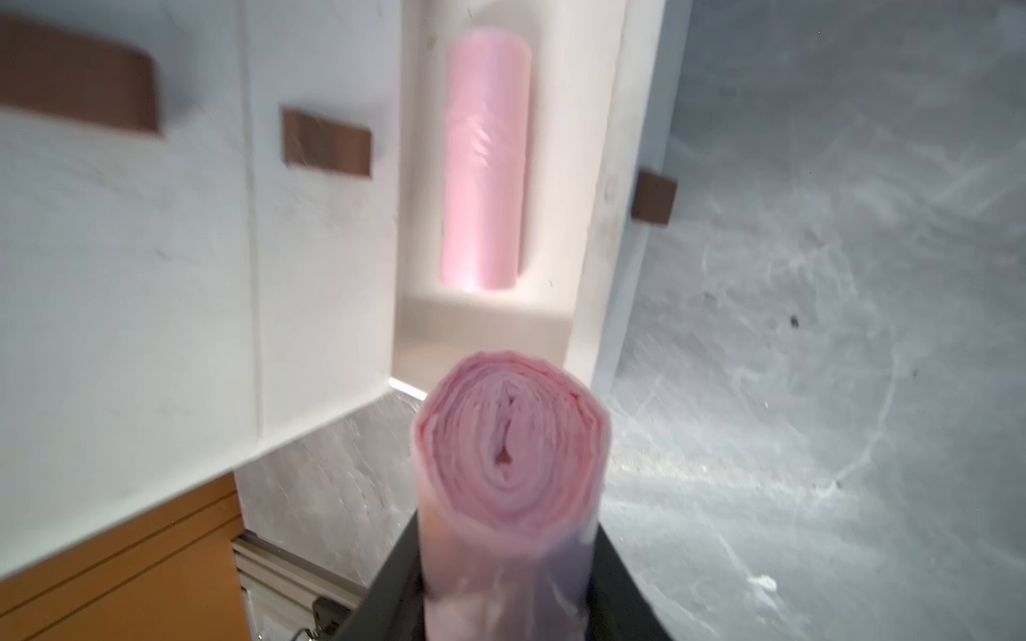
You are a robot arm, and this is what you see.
Prompt: Width of the resting pink roll at <485, 166> please.
A: 46 millimeters B: 85 millimeters
Response: A: 46 millimeters

Prompt: How far does the camera sit from the resting pink roll at <485, 166>?
A: 199 millimeters B: 67 millimeters C: 39 millimeters D: 115 millimeters
Response: A: 199 millimeters

